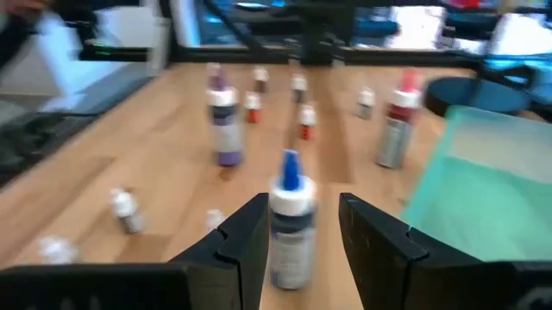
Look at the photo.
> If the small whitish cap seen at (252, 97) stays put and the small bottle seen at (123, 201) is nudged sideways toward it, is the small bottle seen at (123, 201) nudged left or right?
Right.
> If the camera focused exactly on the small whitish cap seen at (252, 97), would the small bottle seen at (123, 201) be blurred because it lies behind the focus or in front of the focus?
In front of the focus.
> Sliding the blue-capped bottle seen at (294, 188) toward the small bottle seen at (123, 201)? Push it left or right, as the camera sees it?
Left.
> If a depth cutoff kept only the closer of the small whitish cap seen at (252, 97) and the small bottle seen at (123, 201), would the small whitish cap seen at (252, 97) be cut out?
Yes.
